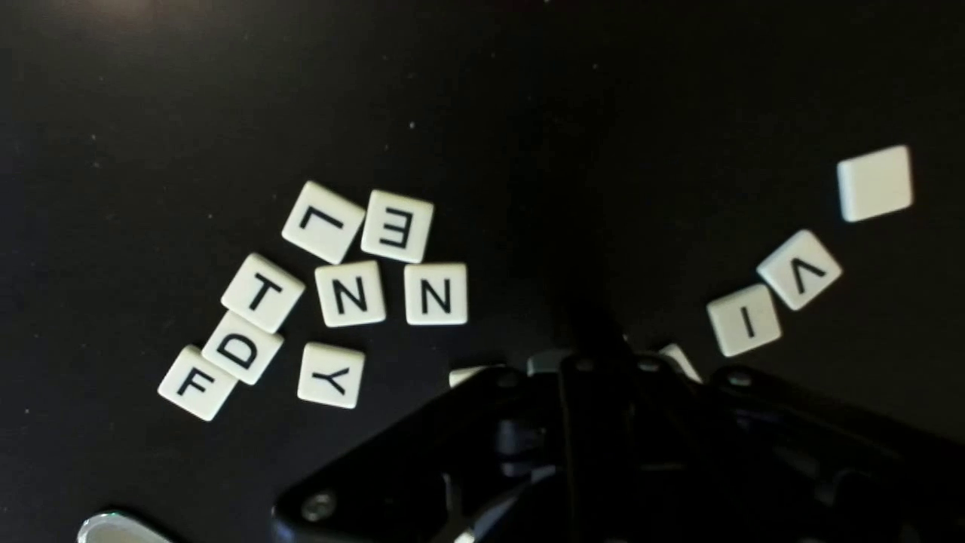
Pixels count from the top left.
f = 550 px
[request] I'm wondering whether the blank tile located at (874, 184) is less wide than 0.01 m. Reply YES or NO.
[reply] NO
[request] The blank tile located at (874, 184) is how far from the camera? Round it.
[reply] 6 in
